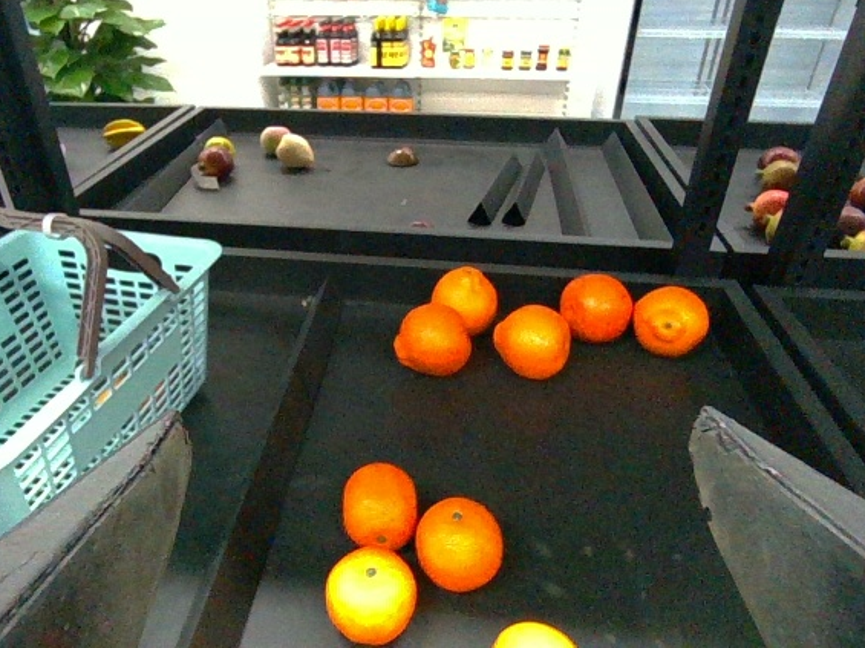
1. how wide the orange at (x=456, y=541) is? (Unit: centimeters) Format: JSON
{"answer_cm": 7.9}
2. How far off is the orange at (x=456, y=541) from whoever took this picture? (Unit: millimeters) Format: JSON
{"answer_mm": 528}
